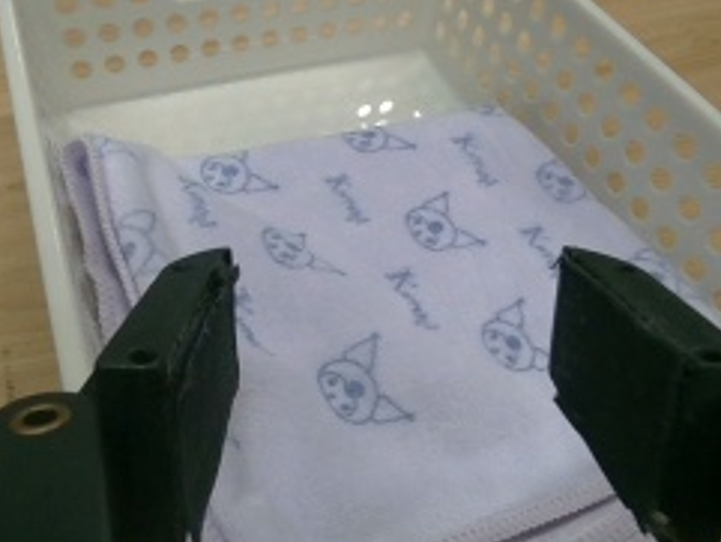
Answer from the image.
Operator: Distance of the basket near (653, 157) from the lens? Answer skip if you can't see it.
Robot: 240 mm.
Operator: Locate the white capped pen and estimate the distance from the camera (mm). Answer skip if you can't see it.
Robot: skip
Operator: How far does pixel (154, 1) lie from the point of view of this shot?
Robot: 276 mm.
